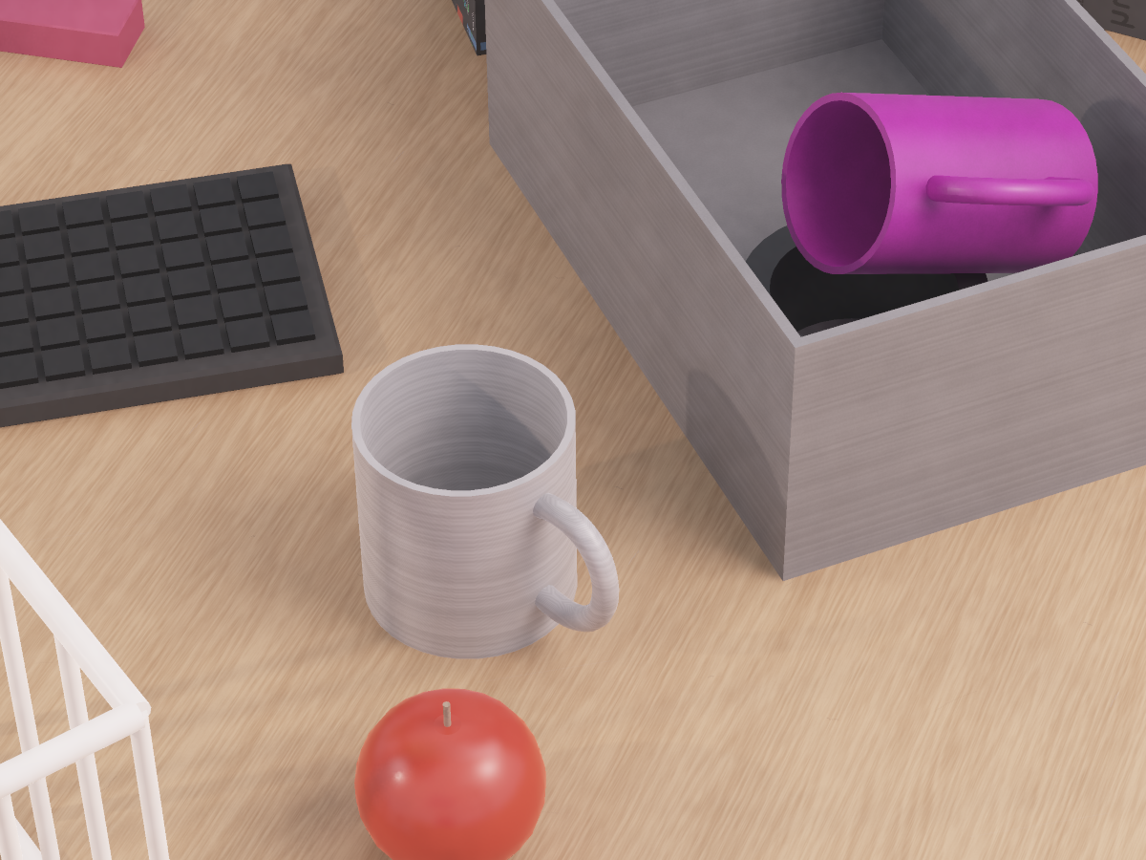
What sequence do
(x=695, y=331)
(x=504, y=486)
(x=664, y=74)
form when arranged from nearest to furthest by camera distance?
(x=504, y=486)
(x=695, y=331)
(x=664, y=74)

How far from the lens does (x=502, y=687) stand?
1187 millimetres

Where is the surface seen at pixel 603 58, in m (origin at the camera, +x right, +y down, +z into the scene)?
(0.013, -0.166, 1.418)

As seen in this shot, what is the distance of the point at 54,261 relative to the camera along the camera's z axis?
134.4 cm

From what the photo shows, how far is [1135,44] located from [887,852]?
505 mm

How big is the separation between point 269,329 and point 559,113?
15.0cm

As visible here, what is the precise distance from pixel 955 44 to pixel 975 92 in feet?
0.08

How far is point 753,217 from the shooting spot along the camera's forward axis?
1384mm

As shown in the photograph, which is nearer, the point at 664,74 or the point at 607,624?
the point at 607,624

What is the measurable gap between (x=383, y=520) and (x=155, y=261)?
233 millimetres

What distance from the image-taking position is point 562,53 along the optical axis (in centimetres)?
129.7

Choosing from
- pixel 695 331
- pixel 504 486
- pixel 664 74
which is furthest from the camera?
pixel 664 74

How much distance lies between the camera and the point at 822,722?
1.17 meters

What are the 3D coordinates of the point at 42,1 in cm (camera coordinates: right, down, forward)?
(-24.7, -19.9, 147.8)

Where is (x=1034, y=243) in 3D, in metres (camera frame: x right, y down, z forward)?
(0.181, -0.073, 1.245)

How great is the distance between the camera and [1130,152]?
4.212ft

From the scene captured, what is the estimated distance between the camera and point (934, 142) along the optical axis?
1207mm

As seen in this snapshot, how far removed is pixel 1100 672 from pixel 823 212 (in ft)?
0.70

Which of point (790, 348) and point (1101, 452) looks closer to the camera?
point (790, 348)

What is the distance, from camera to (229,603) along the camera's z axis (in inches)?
48.03

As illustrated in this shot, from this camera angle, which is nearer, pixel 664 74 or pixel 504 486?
pixel 504 486

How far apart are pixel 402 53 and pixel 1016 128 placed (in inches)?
14.00

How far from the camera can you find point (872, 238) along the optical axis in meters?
1.26
